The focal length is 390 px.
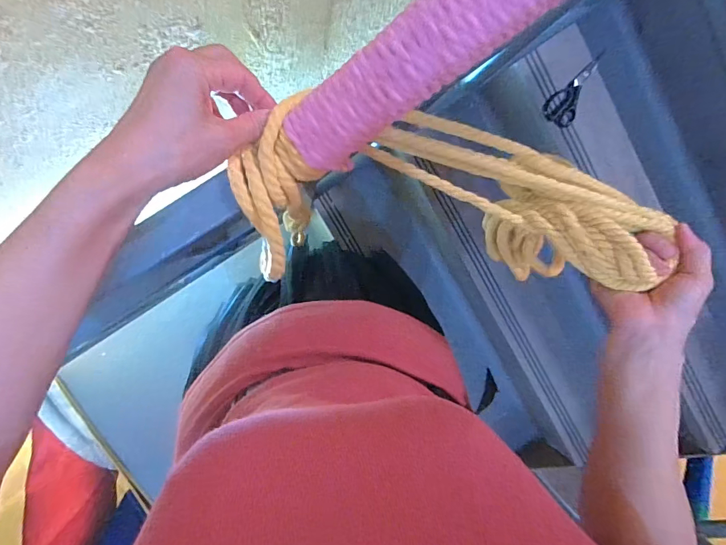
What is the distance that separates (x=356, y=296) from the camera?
3.268 ft

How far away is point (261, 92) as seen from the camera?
307mm

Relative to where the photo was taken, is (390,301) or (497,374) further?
(497,374)

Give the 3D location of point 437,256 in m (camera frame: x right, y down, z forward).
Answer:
(0.225, -0.049, 1.192)

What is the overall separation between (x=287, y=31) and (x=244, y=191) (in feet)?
1.57

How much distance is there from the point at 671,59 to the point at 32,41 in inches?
40.52

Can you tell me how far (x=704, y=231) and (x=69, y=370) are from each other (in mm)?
1725

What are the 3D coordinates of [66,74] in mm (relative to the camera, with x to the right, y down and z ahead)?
(-361, -241, 480)

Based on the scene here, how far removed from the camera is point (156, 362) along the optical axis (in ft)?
4.21

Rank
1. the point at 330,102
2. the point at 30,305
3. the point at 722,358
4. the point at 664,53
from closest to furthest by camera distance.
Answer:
the point at 30,305, the point at 330,102, the point at 664,53, the point at 722,358

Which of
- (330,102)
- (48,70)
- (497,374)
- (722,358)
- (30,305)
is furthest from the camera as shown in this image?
(497,374)

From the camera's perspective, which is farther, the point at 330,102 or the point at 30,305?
the point at 330,102

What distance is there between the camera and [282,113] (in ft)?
1.00

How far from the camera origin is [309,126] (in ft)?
0.98

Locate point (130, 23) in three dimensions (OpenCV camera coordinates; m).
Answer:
(-0.266, -0.286, 0.451)

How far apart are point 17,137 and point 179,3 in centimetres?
29.7

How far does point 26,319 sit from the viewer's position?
0.23 m

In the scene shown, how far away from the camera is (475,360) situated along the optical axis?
4.196 ft

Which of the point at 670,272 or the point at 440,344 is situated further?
the point at 440,344

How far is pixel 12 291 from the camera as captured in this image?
22.5cm

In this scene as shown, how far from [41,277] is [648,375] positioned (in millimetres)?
467

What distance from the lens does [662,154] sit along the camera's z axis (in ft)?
2.86

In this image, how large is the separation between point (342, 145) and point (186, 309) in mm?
1163
